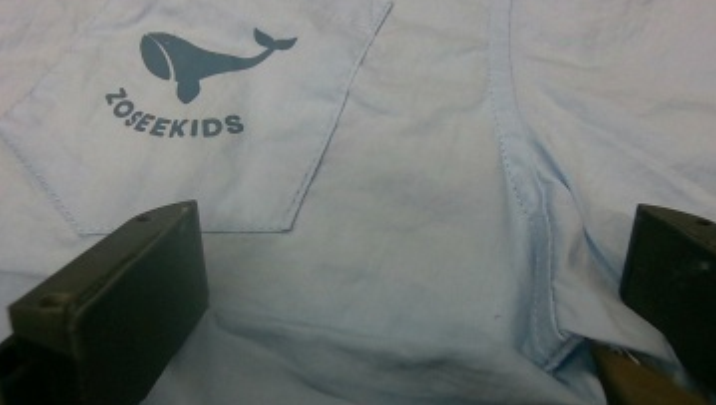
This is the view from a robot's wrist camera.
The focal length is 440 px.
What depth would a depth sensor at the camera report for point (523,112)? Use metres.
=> 0.114
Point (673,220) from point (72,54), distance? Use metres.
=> 0.155
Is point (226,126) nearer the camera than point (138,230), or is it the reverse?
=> point (138,230)
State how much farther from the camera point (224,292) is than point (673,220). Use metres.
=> 0.027
